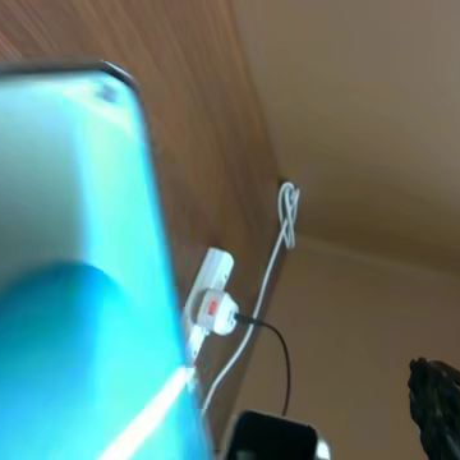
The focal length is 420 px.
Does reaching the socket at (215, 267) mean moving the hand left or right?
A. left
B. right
A
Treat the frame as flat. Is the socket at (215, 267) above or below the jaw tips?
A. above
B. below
A
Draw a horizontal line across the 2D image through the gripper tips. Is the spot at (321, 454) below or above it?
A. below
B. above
A
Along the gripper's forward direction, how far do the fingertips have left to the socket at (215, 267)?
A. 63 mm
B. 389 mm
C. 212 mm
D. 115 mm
B
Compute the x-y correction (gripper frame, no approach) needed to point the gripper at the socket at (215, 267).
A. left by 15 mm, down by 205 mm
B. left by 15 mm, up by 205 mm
A
